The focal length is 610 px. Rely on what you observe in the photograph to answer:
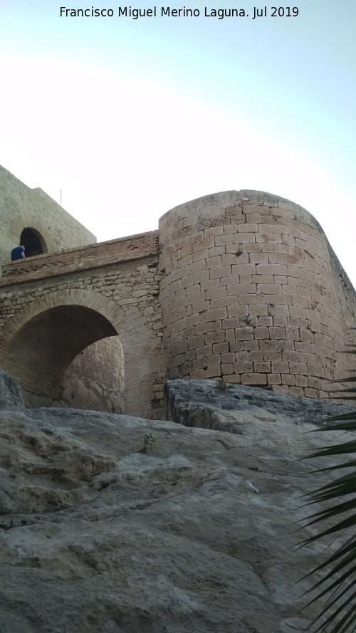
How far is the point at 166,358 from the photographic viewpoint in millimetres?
10203

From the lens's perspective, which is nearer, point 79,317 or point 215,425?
point 215,425

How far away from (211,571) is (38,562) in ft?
1.82

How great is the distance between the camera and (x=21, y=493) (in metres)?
2.40

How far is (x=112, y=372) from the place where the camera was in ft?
50.7

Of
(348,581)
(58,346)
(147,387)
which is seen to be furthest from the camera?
(58,346)

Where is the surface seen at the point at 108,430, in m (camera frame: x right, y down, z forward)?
(-0.38, 0.62, 3.32)

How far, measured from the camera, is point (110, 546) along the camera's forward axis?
199 centimetres

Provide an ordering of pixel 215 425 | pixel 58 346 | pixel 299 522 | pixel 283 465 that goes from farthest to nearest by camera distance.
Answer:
1. pixel 58 346
2. pixel 215 425
3. pixel 283 465
4. pixel 299 522

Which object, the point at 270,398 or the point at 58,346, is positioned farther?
the point at 58,346

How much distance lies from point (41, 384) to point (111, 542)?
413 inches

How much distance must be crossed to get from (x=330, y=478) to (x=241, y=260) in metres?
7.24

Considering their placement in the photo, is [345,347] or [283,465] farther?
[345,347]

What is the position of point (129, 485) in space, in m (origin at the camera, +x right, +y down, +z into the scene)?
(-0.22, 0.75, 2.68)

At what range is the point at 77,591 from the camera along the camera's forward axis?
170 cm

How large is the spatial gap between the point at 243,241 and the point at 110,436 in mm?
7276

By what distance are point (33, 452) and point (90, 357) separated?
1171 centimetres

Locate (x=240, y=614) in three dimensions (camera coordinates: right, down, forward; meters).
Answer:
(0.18, 0.87, 1.77)

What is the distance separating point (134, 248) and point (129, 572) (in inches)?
382

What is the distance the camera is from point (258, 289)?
9.79 metres

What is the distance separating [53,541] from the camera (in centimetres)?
203

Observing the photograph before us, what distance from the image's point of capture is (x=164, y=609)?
5.63 feet

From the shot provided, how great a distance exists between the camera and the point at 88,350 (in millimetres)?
14398
